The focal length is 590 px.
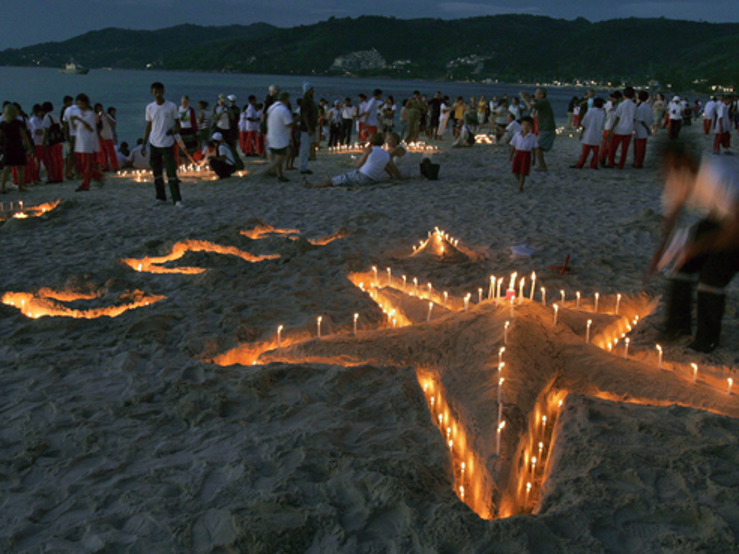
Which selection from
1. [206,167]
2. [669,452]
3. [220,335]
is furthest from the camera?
[206,167]

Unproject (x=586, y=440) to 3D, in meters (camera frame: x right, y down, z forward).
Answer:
(1.26, 0.95, 3.38)

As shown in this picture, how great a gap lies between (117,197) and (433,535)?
10853 millimetres

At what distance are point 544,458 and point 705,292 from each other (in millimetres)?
2019

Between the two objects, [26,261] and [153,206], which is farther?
[153,206]

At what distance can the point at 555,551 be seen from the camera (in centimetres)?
254

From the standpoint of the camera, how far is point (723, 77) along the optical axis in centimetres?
7287

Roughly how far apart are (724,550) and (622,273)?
4380 millimetres

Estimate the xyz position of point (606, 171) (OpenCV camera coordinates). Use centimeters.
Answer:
(570, -253, 1388)

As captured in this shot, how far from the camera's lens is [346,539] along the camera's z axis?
106 inches

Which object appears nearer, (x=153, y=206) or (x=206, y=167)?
(x=153, y=206)

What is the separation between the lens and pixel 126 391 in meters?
4.26

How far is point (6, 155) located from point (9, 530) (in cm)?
1135

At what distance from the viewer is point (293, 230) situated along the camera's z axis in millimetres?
8937

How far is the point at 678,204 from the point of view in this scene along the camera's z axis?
4.42 m

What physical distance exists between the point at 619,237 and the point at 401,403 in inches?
216

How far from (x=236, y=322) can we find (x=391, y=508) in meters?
2.95

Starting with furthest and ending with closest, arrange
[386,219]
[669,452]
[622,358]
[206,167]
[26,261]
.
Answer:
1. [206,167]
2. [386,219]
3. [26,261]
4. [622,358]
5. [669,452]

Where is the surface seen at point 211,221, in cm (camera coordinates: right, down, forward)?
(-250, -88, 952)

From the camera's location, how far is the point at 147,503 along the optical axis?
3.02 m

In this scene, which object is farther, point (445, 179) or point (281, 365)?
point (445, 179)

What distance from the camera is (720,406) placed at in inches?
148

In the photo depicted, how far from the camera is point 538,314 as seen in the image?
4526 mm
